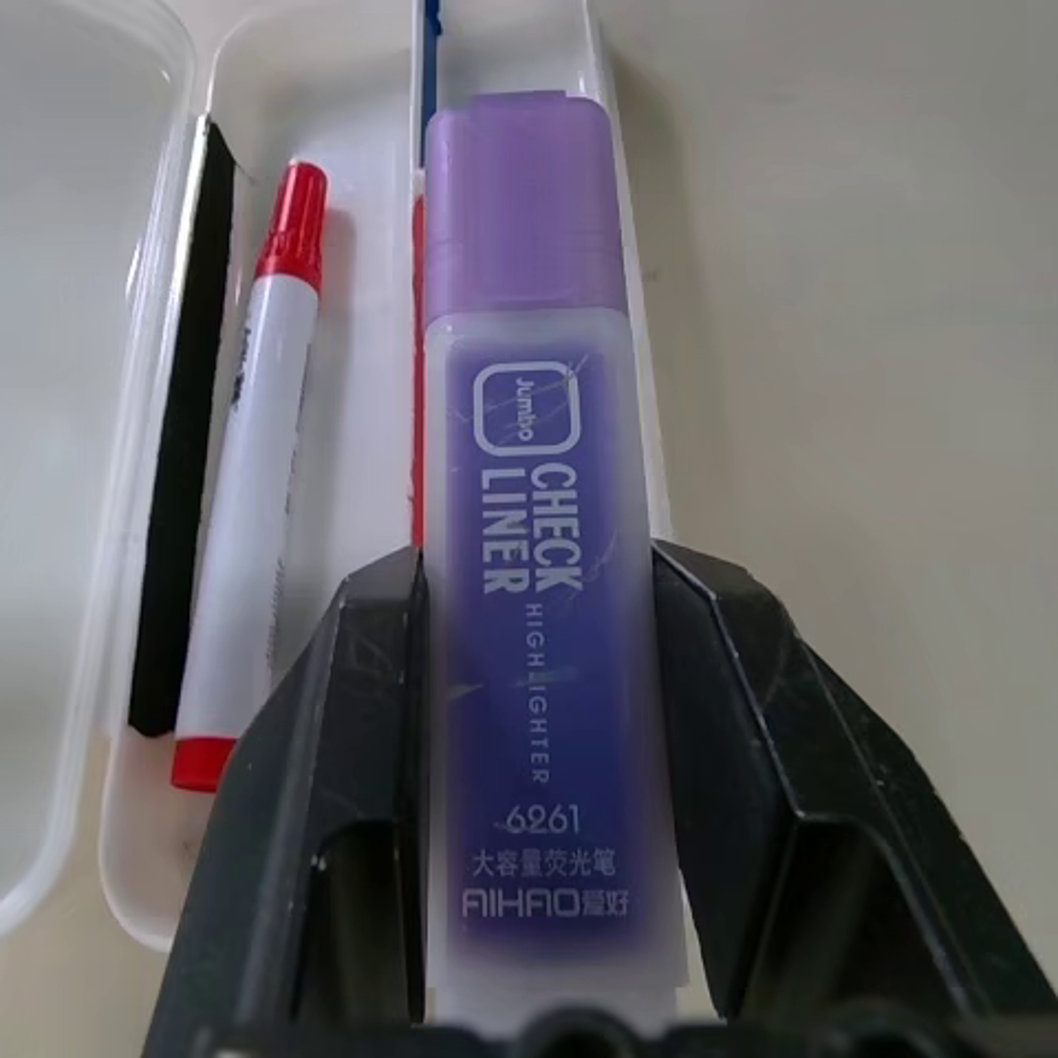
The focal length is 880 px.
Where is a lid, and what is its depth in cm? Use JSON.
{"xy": [519, 164], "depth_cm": 10.6}
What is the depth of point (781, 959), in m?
0.065
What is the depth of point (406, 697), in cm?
7.2
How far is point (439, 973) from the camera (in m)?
0.078
